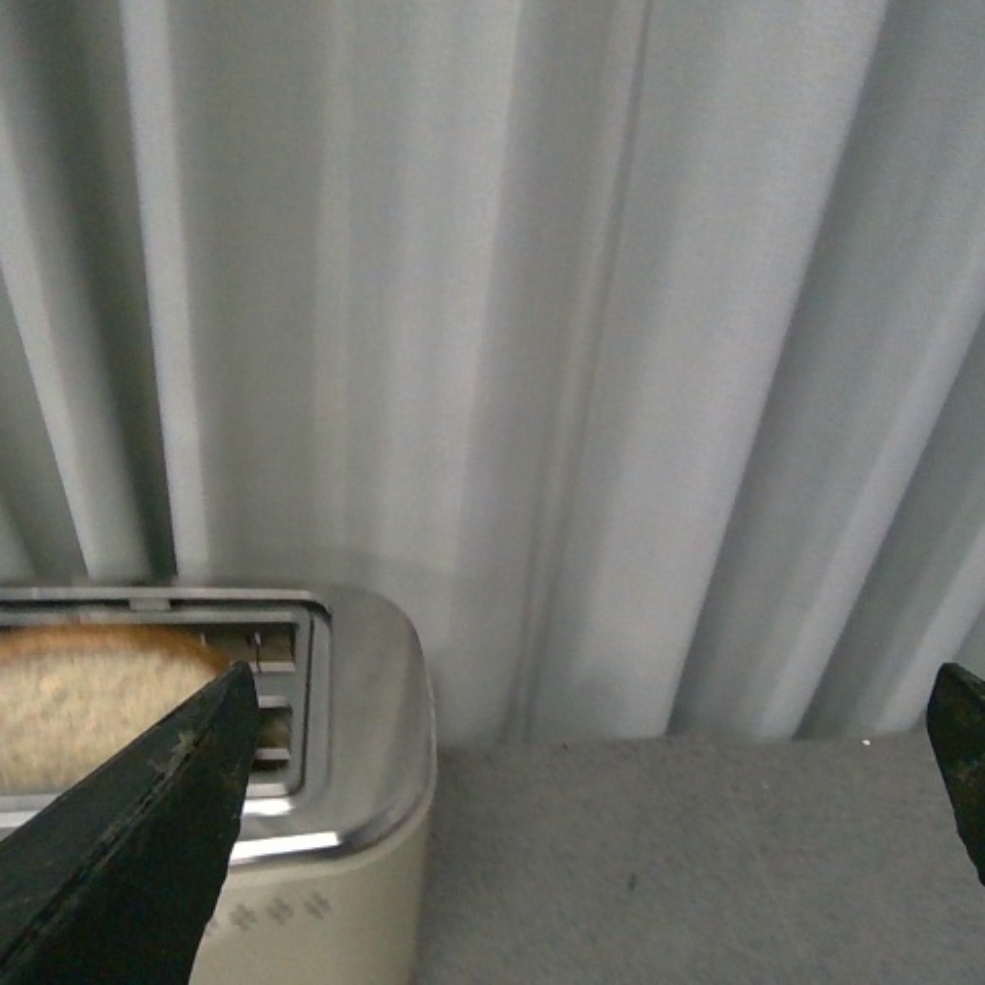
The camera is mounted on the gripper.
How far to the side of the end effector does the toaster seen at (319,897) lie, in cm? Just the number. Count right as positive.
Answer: -8.1
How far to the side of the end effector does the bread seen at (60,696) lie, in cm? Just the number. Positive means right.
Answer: -19.1
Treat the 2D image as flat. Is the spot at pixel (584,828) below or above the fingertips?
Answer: Below.
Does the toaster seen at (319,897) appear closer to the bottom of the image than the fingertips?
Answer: Yes.
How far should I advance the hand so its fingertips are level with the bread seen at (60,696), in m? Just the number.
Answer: 0.169
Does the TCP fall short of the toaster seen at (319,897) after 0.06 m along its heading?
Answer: Yes.
